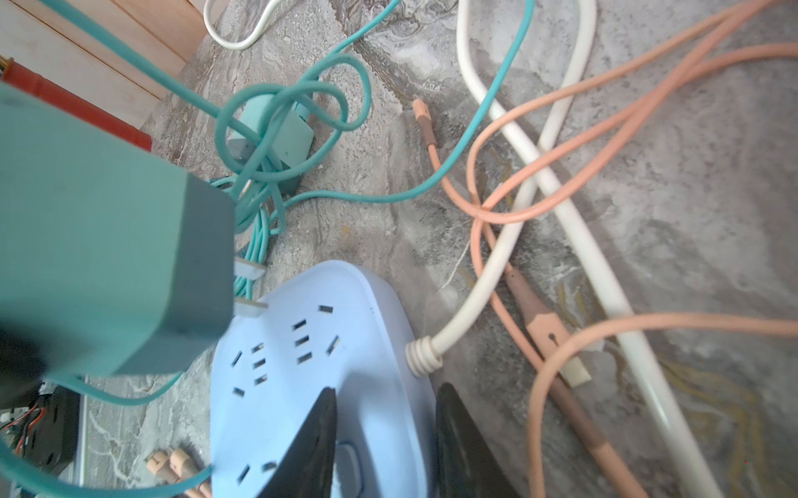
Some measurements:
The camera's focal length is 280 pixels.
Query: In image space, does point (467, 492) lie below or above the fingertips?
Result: below
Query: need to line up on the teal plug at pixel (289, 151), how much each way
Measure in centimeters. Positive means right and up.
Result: (-5, +6)
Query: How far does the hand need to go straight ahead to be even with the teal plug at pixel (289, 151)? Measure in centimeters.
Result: 12
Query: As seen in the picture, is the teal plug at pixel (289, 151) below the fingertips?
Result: no
